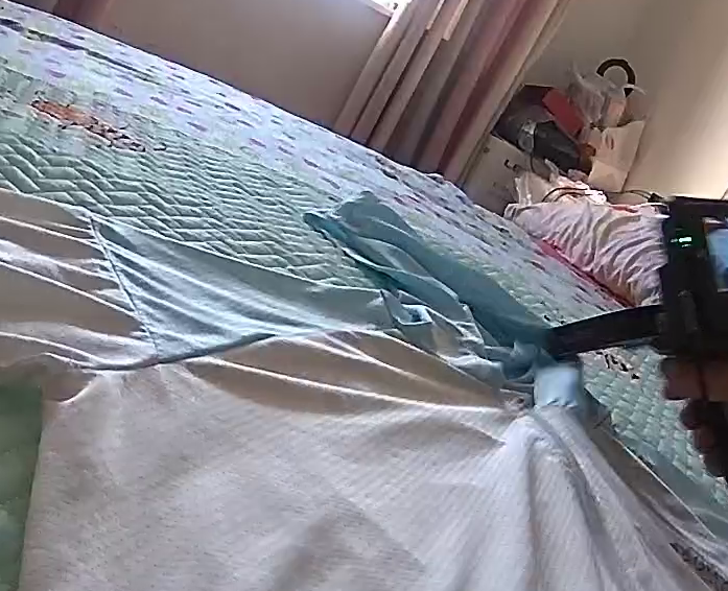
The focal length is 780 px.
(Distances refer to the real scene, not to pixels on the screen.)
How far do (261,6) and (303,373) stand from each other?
7.133ft

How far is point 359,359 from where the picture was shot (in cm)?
36.5

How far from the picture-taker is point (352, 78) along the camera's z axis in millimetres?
2450

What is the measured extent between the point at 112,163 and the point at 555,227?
1.37m

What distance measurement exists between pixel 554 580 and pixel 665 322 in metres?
0.21

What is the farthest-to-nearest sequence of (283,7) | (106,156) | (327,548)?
(283,7), (106,156), (327,548)

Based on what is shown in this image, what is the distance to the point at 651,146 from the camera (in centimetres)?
245.7

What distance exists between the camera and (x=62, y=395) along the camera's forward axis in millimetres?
211

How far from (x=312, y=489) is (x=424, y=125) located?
2.35 meters

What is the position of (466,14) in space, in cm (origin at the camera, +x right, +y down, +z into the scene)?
(34.4, -91.7, 240.8)

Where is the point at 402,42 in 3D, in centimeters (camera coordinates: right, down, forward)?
(13.6, -80.9, 239.9)

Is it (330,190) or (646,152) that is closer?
(330,190)

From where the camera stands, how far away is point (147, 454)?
8.21 inches

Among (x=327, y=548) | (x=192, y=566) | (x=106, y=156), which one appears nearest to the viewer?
(x=192, y=566)

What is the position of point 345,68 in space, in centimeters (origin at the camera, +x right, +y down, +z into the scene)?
(-4.7, -73.0, 243.2)

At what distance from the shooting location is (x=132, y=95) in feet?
2.92

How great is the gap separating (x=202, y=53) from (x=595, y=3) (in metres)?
1.36

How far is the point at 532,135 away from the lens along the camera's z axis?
2.39m

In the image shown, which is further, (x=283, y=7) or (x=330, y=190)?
(x=283, y=7)

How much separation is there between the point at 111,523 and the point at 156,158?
0.47m

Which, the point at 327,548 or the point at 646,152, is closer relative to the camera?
the point at 327,548

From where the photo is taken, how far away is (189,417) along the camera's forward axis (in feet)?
0.79

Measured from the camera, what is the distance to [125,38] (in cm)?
213.9
